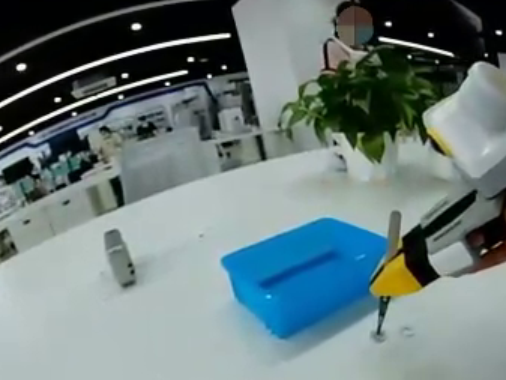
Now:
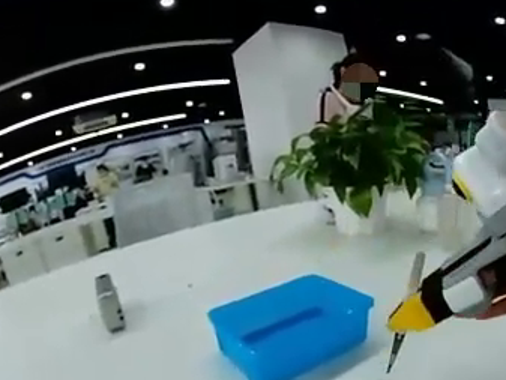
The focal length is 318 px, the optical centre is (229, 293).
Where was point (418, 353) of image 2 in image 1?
[438, 298]
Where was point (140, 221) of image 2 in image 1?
[146, 178]
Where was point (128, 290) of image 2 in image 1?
[138, 245]
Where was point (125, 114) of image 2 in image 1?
[124, 75]
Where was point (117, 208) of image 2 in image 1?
[123, 167]
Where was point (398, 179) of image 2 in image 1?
[411, 125]
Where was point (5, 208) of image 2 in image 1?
[9, 179]
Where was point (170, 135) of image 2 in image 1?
[172, 92]
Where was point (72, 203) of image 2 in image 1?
[77, 167]
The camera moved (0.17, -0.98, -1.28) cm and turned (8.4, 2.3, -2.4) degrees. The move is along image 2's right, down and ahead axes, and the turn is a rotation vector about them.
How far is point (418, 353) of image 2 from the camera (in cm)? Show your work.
In image 1: (438, 298)
Lens distortion: too large to triangulate
Depth ≈ 31.7 cm
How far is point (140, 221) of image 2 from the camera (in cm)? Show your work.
In image 1: (146, 178)
Lens distortion: too large to triangulate
Depth ≈ 167.2 cm
